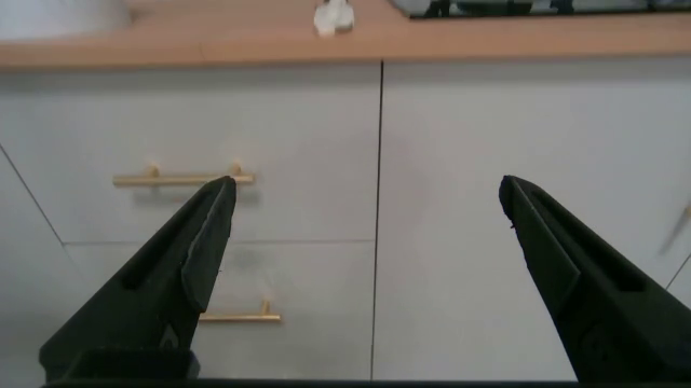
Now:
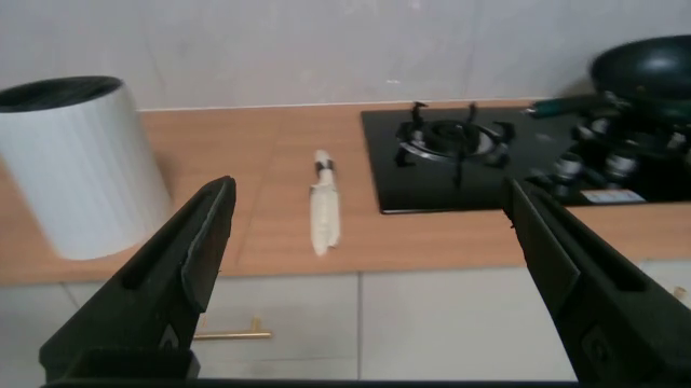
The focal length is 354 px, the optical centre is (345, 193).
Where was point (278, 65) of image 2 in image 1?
out of view
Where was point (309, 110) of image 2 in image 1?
out of view
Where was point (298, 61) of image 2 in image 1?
out of view
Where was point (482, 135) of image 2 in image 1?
out of view
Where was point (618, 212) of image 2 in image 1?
out of view
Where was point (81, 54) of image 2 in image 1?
out of view
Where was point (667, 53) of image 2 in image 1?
out of view
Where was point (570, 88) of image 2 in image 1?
out of view
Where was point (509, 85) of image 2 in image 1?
out of view
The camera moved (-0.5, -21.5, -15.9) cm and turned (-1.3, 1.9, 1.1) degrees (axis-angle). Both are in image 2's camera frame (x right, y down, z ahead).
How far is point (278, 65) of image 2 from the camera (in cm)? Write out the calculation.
Same point in image 1: out of view, so can't triangulate
Depth ≈ 86.4 cm
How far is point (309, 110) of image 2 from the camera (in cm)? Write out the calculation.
Same point in image 1: out of view, so can't triangulate
Depth ≈ 85.1 cm
